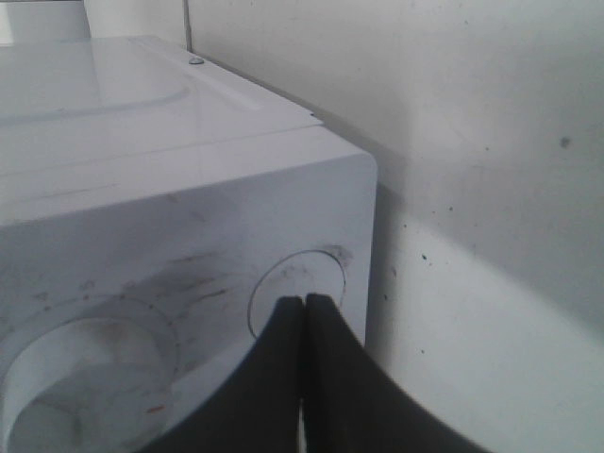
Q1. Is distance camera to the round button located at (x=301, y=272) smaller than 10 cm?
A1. No.

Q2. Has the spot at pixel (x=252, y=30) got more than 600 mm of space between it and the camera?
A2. No.

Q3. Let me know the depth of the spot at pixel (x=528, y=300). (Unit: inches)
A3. Approximately 5.1 in.

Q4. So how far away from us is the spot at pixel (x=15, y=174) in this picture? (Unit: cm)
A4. Approximately 12.2 cm.

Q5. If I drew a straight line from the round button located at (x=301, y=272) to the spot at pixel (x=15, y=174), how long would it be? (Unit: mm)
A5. Approximately 82 mm.

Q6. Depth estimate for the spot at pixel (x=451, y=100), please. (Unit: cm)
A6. Approximately 13.9 cm.

